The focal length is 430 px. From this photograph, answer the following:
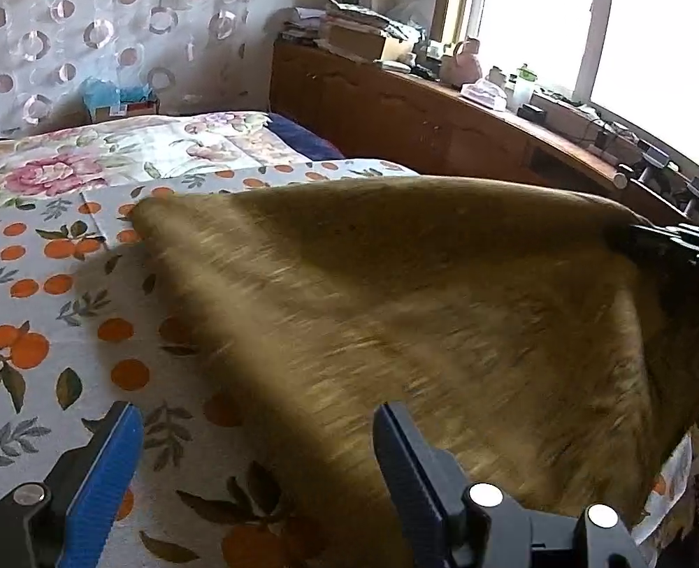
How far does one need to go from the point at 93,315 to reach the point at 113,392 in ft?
0.192

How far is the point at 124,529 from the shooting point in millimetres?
130

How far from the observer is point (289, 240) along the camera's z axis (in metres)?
0.253

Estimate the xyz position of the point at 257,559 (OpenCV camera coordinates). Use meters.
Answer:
(-0.030, 0.105, 0.139)

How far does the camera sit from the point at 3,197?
2.400 feet

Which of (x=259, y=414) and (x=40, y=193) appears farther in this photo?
(x=40, y=193)

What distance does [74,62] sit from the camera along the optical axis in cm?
141.7

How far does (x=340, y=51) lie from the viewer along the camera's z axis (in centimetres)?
173.4

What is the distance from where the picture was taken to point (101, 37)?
4.717ft

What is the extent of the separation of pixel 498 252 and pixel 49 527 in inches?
9.97

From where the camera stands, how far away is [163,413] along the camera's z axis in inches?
7.00

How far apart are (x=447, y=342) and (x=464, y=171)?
138.3 centimetres

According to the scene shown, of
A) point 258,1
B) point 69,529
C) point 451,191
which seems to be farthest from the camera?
point 258,1

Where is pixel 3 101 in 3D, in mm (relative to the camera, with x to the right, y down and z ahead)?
(-1395, -817, 1274)

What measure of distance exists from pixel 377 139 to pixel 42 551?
179.0 cm

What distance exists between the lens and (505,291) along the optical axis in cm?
23.5

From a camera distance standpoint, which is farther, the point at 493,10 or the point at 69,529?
the point at 493,10

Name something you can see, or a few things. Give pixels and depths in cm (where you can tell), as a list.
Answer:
- window (611, 2)
- bed (3, 365): 16.7 cm
